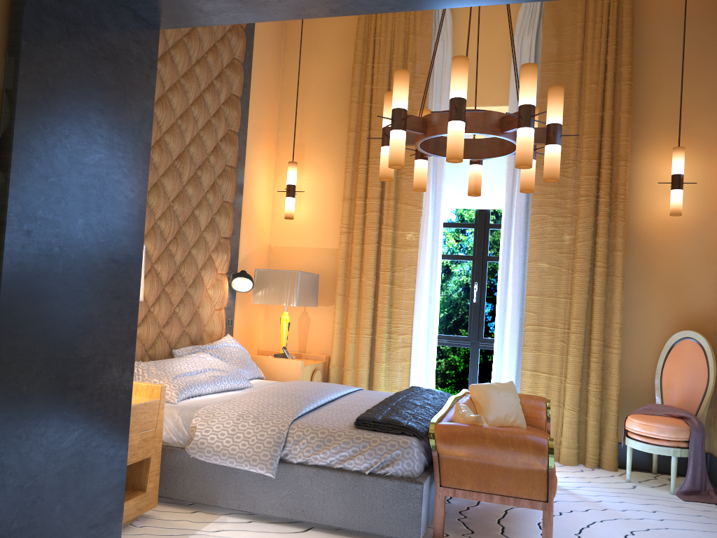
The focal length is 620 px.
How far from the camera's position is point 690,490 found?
430 cm

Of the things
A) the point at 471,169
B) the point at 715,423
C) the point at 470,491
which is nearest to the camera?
the point at 470,491

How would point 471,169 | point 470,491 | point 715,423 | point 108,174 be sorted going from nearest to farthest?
1. point 108,174
2. point 470,491
3. point 471,169
4. point 715,423

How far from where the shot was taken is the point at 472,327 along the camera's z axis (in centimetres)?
567

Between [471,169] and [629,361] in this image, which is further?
[629,361]

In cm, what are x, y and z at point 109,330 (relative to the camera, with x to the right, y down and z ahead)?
(-81, 16, 201)

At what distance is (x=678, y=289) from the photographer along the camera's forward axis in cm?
499

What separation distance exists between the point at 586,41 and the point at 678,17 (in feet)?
2.48

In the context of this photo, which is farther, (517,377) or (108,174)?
(517,377)

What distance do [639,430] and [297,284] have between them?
9.27 feet

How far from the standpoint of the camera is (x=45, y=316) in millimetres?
1745

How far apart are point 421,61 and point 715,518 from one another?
4155 millimetres

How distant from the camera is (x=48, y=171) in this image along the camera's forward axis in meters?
1.73

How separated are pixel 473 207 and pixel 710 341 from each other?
2.22 m

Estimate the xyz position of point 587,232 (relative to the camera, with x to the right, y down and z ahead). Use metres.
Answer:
(1.84, -0.40, 5.00)

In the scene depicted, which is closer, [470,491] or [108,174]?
[108,174]

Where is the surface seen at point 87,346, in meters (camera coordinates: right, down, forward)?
(-0.84, 0.20, 1.92)

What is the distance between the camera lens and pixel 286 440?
3271 millimetres

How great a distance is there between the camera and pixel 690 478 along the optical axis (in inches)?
169

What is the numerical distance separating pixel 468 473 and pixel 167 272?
7.94 feet

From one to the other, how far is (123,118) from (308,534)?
2192 mm

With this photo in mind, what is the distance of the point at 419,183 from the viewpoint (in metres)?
4.01

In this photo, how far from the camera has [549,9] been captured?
5230 millimetres
